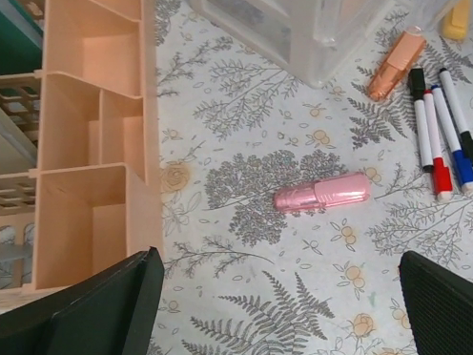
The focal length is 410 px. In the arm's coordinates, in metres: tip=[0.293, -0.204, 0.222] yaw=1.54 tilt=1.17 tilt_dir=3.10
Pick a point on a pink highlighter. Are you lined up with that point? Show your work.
Pink highlighter: pixel (338, 190)
Spot straight below the gripper: (277, 298)
Error right in the picture ≈ 0.052 m
Error up in the picture ≈ 0.092 m
Picture right, in the arm's axes = (cos(yaw), sin(yaw)) = (cos(1.54), sin(1.54)) = (0.031, 1.000)
Picture up, in the arm's axes = (-sin(yaw), cos(yaw)) = (-1.000, 0.031)
Move = error right × picture right + error up × picture up = 0.052 × (0.031, 1.000) + 0.092 × (-1.000, 0.031) = (-0.090, 0.055) m
New position = tip + move = (0.293, -0.204) + (-0.090, 0.055) = (0.203, -0.149) m
Distance to move = √((-0.090)² + 0.055²) = 0.105 m
Lined up (within 0.02 m)? 0.105 ≥ 0.02, so no
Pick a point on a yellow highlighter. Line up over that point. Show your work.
Yellow highlighter: pixel (456, 20)
Spot straight below the gripper: (277, 298)
Error right in the picture ≈ 0.178 m
Error up in the picture ≈ 0.271 m
Picture right, in the arm's axes = (cos(yaw), sin(yaw)) = (cos(1.54), sin(1.54)) = (0.031, 1.000)
Picture up, in the arm's axes = (-sin(yaw), cos(yaw)) = (-1.000, 0.031)
Move = error right × picture right + error up × picture up = 0.178 × (0.031, 1.000) + 0.271 × (-1.000, 0.031) = (-0.265, 0.186) m
New position = tip + move = (0.293, -0.204) + (-0.265, 0.186) = (0.028, -0.018) m
Distance to move = √((-0.265)² + 0.186²) = 0.324 m
Lined up already (within 0.02 m)? 0.324 ≥ 0.02, so no
